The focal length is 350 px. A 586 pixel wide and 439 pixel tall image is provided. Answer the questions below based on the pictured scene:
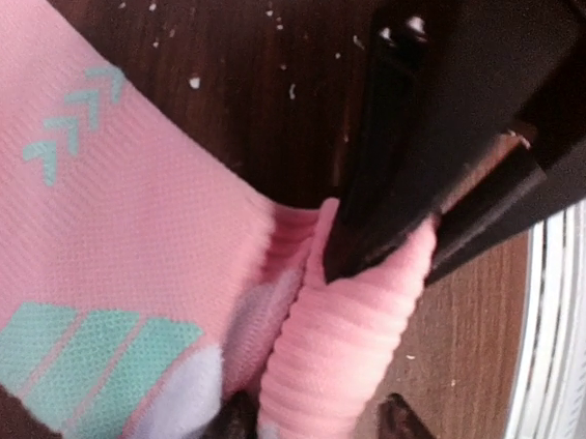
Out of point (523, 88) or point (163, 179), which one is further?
point (163, 179)

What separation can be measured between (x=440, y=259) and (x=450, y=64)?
1.72 inches

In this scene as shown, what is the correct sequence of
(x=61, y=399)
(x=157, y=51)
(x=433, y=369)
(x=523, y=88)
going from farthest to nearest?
(x=433, y=369) > (x=157, y=51) > (x=61, y=399) > (x=523, y=88)

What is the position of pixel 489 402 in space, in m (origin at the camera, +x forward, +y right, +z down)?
(0.144, 0.101, 0.095)

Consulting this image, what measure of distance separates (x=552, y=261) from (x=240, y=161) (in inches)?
7.25

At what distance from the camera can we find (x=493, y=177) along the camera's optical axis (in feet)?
0.21

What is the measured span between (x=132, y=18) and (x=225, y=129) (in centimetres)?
4.6

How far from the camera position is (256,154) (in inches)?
3.94

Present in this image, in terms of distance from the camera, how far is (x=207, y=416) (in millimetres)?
77

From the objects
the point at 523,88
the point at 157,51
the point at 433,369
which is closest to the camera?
the point at 523,88

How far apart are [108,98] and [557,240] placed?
0.753ft

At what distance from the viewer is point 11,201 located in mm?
69

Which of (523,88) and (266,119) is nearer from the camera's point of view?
(523,88)

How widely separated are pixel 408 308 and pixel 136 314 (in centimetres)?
6.4

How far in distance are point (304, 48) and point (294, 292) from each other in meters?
0.08

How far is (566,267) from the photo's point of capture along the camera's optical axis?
17.2 cm

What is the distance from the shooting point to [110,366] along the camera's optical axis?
0.241 feet

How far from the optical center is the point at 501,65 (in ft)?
0.14

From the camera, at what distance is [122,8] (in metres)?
0.08

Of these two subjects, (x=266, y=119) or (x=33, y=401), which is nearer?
(x=33, y=401)

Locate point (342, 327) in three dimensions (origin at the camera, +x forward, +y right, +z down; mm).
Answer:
(71, 10, 23)

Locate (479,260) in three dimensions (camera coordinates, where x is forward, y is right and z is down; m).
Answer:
(0.137, 0.082, 0.018)

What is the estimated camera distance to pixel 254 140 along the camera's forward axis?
100 mm
